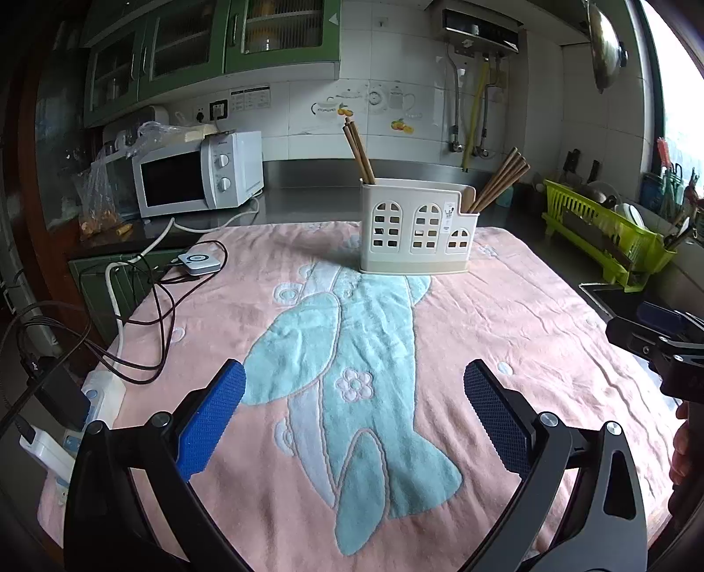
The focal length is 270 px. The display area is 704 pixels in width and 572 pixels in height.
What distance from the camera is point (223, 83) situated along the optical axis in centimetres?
71.8

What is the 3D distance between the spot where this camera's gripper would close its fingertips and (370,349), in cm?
17.0

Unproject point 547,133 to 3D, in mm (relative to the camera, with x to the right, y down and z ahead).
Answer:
(866, -678, 848)

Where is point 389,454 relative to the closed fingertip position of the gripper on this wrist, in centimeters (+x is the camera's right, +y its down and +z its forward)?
(2.9, 10.6, 6.1)

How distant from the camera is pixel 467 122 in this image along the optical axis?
978mm

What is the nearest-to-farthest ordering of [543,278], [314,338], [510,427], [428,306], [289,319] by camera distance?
[510,427]
[314,338]
[289,319]
[428,306]
[543,278]

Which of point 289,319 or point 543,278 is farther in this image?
point 543,278

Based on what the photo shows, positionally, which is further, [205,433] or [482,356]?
[482,356]

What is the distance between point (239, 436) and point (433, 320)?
0.863 ft

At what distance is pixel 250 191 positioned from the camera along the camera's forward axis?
2.864 ft

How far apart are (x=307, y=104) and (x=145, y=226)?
2.569 ft

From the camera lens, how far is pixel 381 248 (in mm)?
418

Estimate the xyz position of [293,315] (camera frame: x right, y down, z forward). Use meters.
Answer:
(-0.079, 0.039, 0.341)

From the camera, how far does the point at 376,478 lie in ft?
0.567

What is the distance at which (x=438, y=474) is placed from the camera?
173 mm

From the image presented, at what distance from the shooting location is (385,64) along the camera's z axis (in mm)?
842

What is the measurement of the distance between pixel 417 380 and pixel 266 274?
0.951ft

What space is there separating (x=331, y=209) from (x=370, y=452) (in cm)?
71.0

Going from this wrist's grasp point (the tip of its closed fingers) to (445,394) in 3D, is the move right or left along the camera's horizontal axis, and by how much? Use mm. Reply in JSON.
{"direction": "right", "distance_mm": 90}

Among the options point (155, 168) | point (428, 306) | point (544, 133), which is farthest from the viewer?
point (544, 133)

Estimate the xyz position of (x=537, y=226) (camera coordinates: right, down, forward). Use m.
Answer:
(0.666, -0.211, 0.814)

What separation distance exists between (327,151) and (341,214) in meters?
0.471

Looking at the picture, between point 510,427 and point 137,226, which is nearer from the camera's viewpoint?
point 510,427

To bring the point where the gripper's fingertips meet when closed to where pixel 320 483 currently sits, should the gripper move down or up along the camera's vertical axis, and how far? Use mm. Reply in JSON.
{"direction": "down", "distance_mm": 119}

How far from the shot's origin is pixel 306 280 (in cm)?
41.4

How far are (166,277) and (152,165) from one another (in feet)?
1.934

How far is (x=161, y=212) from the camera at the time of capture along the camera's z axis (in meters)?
0.762
